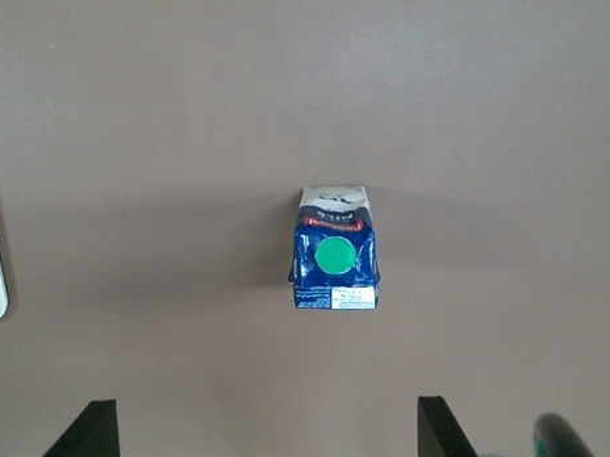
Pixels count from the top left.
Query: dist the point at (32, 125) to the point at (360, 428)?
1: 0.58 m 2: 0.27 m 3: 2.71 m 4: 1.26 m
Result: 1
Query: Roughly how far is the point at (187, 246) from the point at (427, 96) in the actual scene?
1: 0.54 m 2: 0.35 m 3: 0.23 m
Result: 2
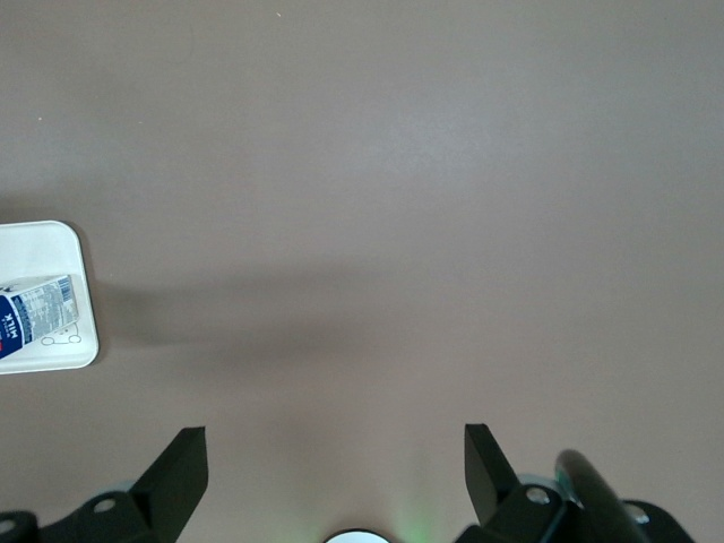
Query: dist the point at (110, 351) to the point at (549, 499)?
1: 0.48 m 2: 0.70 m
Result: 2
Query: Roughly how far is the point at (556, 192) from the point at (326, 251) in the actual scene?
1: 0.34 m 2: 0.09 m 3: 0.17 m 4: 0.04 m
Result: 1
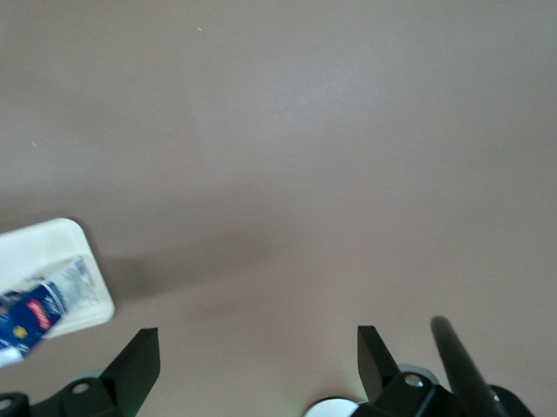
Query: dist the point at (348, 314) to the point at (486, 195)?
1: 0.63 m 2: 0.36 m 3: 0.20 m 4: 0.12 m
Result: 2
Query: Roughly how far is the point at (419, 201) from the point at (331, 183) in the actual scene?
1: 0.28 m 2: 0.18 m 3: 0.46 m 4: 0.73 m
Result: 2
